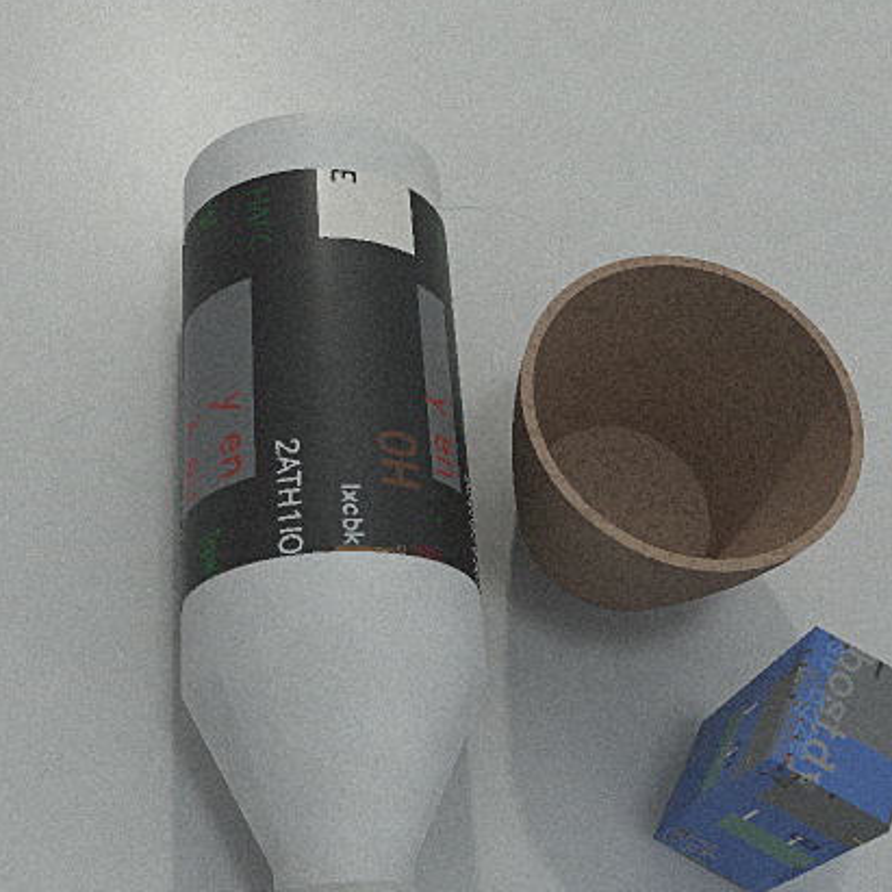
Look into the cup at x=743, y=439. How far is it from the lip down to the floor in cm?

5.4

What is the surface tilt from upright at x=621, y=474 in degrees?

90

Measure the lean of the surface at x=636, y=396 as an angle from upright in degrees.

15

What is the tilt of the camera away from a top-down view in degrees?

28

